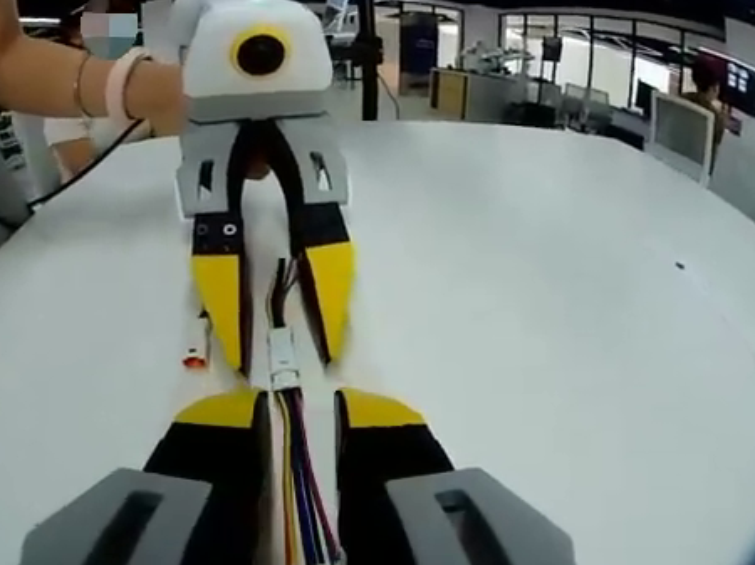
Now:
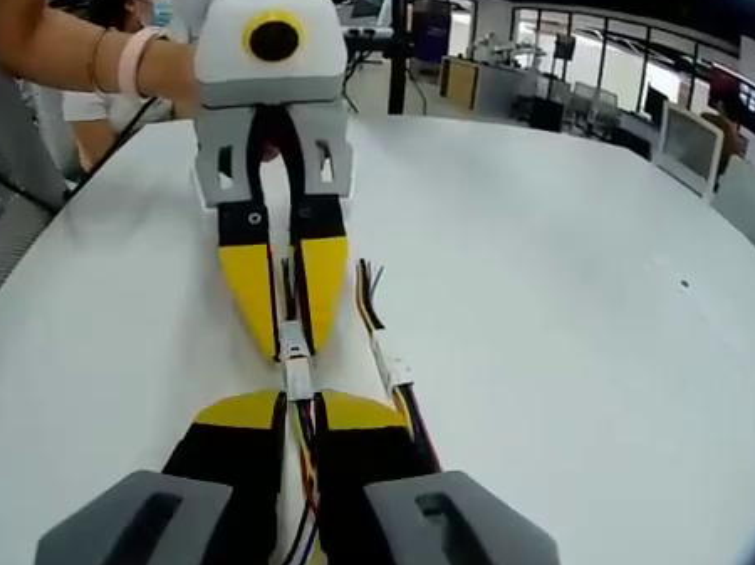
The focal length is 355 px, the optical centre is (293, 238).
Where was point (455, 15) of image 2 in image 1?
[442, 27]
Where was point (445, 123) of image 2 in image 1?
[424, 126]
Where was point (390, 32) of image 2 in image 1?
[352, 37]
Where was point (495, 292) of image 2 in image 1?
[442, 288]
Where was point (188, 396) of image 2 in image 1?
[84, 394]
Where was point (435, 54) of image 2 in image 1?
[424, 66]
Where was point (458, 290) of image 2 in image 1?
[396, 288]
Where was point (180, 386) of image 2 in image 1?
[80, 384]
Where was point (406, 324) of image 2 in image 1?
hidden
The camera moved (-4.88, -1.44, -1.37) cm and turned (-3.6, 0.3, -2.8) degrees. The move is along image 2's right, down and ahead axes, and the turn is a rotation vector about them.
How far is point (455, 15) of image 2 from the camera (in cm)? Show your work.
Match in image 1: (442, 27)
Lens distortion: too large to triangulate
Depth by eye ≈ 490.6 cm
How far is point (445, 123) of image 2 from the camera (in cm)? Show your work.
Match in image 1: (424, 126)
Lens distortion: too large to triangulate
Depth by eye ≈ 57.8 cm
